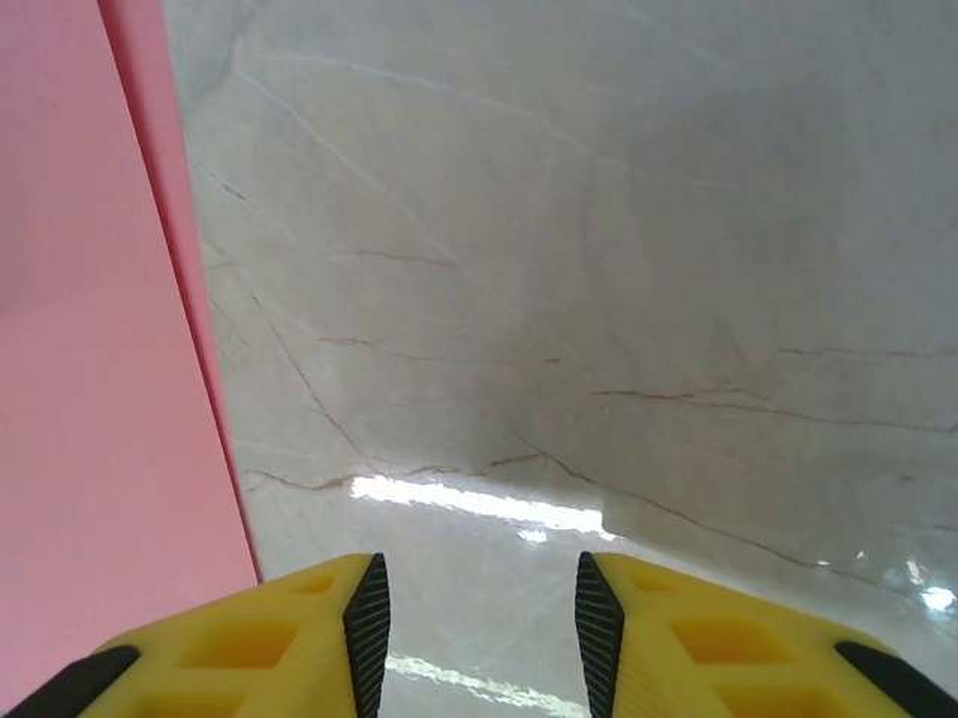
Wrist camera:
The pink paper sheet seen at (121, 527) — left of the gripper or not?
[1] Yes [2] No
[1]

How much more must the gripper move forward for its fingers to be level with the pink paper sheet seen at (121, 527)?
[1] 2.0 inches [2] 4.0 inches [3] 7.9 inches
[1]

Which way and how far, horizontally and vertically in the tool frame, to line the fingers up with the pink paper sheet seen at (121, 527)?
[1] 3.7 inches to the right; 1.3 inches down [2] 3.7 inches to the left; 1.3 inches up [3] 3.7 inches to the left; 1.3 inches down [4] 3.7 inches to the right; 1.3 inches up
[3]

